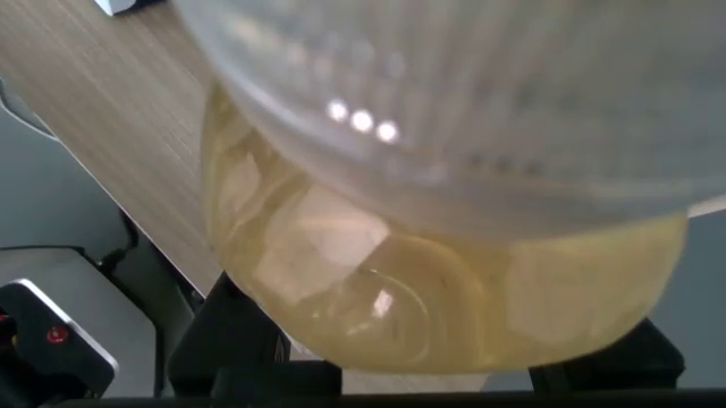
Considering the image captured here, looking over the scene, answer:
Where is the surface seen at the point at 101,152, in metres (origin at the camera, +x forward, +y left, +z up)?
(0.335, 0.237, 0.047)

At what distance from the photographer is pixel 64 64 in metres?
0.351

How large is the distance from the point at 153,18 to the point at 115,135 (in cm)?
15.0

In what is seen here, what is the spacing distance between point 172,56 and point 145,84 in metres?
0.046

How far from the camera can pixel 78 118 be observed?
1.111ft

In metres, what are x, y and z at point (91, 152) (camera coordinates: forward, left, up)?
(0.332, 0.244, 0.046)

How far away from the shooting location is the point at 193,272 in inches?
12.96

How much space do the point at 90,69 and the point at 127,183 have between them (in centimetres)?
12.6

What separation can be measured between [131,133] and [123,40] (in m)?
0.110

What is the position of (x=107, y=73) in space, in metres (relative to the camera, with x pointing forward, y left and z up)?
(0.362, 0.250, 0.129)

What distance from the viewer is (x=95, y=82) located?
35.5 centimetres

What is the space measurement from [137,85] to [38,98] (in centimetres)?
8.1

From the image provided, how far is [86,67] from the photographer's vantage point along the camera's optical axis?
358 millimetres

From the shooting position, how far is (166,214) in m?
0.336

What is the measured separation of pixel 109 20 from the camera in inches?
15.06

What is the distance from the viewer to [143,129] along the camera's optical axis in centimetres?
35.5

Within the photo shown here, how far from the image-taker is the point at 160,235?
1.079 ft
